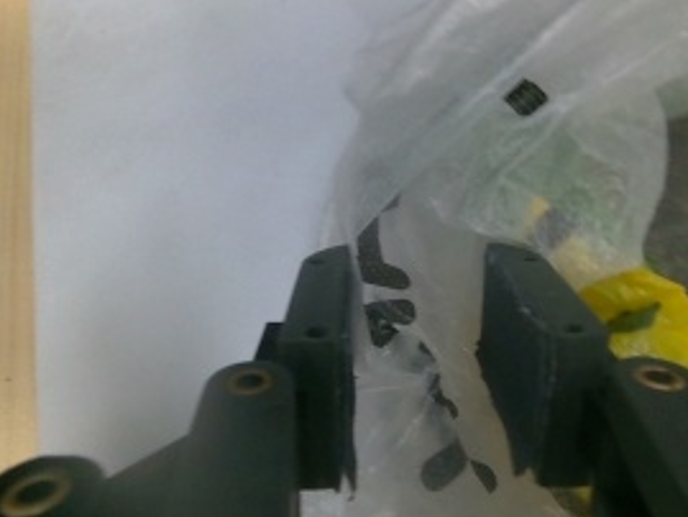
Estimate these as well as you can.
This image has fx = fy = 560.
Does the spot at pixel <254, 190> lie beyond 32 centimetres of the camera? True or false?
False
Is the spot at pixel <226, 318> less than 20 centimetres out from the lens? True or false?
True
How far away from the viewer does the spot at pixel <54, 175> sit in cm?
19.8
